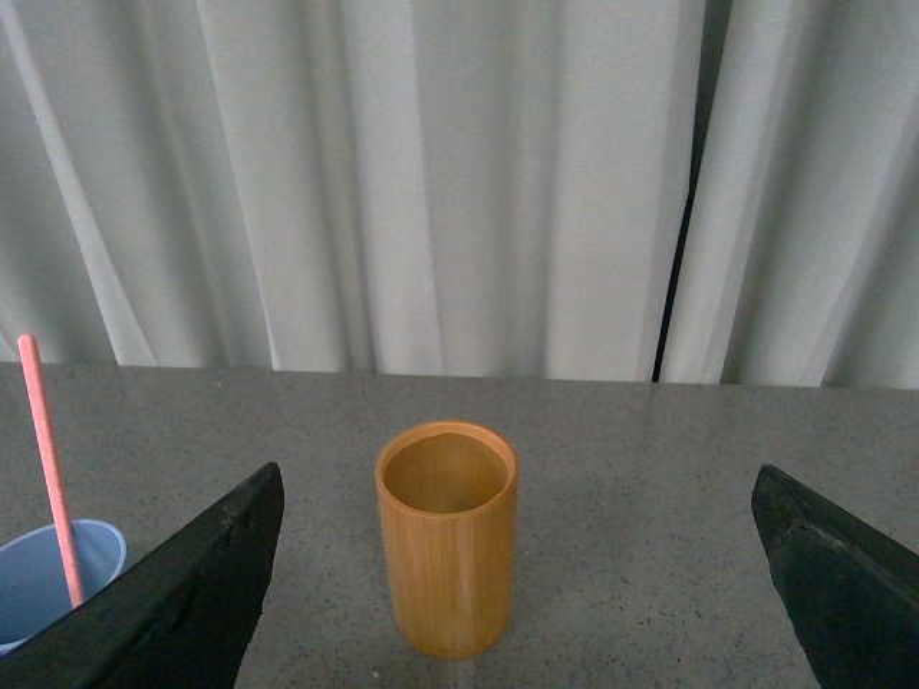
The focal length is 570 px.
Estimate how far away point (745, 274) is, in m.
0.601
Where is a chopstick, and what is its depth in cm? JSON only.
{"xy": [50, 465], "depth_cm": 31.4}
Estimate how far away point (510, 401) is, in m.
0.604
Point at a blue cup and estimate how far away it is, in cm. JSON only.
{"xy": [58, 576], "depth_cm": 32.8}
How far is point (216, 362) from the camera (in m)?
0.702
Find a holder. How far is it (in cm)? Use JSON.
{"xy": [447, 538], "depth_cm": 29.8}
